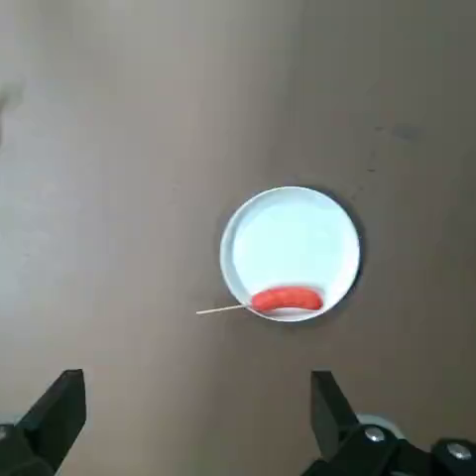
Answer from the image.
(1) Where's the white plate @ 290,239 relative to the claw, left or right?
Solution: right
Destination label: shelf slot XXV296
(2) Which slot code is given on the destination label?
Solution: XXV296
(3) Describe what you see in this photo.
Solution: A round white plate sits on a plain brownish-grey surface, with a red sausage-shaped item on a thin stick lying near its edge. The stick pokes out past the rim to the left. Two black gripper fingers show at the bottom corners of the view.
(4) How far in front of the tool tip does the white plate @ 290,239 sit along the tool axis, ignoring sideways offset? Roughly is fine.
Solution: ~374 mm
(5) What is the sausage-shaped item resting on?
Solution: A round plate
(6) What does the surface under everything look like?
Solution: Plain, smooth and brownish-grey
